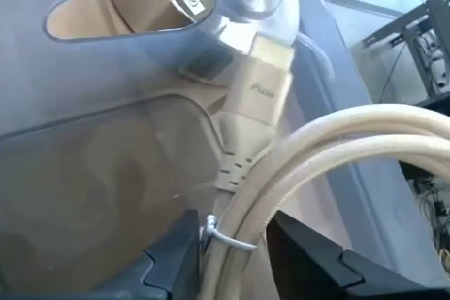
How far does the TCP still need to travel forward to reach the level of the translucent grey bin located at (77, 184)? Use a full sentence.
The gripper's remaining advance to be level with the translucent grey bin located at (77, 184) is 1.0 inches.
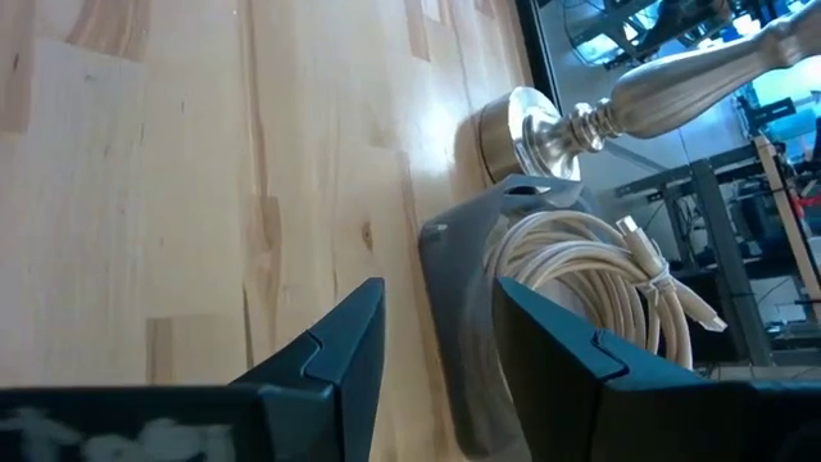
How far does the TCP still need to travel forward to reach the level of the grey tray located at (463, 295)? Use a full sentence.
The gripper's remaining advance to be level with the grey tray located at (463, 295) is 5.9 inches.
